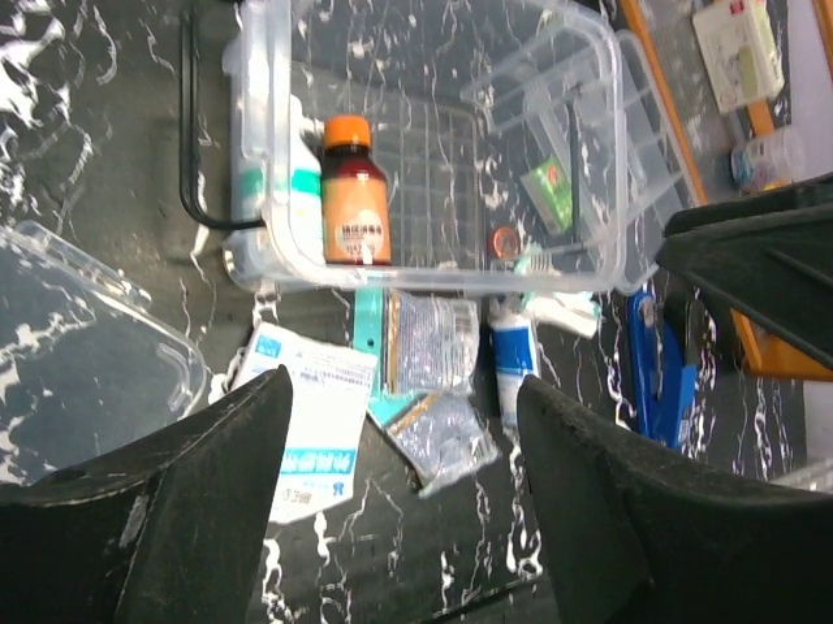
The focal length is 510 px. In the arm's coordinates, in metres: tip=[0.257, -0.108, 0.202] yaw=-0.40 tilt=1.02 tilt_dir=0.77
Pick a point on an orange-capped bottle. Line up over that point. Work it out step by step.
Orange-capped bottle: at (354, 187)
Going straight down, the gripper lands at: (244, 356)
Error right in the picture ≈ 0.055 m
Error up in the picture ≈ 0.099 m
Picture right, in the arm's axes = (cos(yaw), sin(yaw)) = (cos(-0.40), sin(-0.40)) = (0.921, -0.389)
Picture up, in the arm's axes = (-sin(yaw), cos(yaw)) = (0.389, 0.921)
Move = error right × picture right + error up × picture up = 0.055 × (0.921, -0.389) + 0.099 × (0.389, 0.921) = (0.089, 0.070) m
New position = tip + move = (0.257, -0.108) + (0.089, 0.070) = (0.346, -0.038) m
Distance to move = √(0.089² + 0.070²) = 0.113 m
Lined up before the move (within 0.02 m)? 0.113 ≥ 0.02, so no
